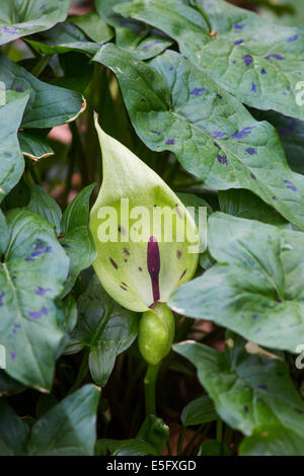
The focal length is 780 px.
how far is it the plant stem located at (151,389) to the dark green leaf located at (78,235)
I need it in cm. Tell me briefly.
The distance is about 12.1 cm.
What gripper opening do I need for the arum plant located at (141,248) (cm)? Tell me briefly.
Looks like 7.1 cm.
Looking at this photo, what's the depth of the arum plant located at (141,248) (cm)? Tell me briefly.
Approximately 54.0 cm.
How far away from the viewer does the dark green leaf located at (78,235) sit (cm)? Tell me briefly.
53.5 cm.
